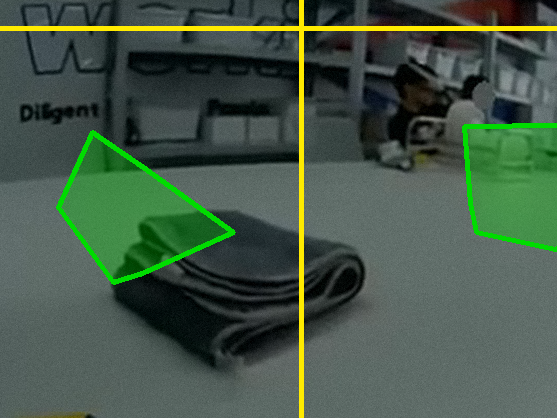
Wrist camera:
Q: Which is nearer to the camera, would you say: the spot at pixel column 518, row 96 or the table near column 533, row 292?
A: the table near column 533, row 292
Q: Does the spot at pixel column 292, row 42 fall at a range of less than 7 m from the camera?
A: yes
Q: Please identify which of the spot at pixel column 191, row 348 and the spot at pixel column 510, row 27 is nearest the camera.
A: the spot at pixel column 191, row 348
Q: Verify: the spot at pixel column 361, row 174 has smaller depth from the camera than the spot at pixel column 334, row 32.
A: yes
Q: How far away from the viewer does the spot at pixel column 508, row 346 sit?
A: 0.32 m
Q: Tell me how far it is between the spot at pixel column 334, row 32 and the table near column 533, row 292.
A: 3.30 m
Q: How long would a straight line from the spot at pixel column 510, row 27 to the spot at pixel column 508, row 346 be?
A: 5.52 m
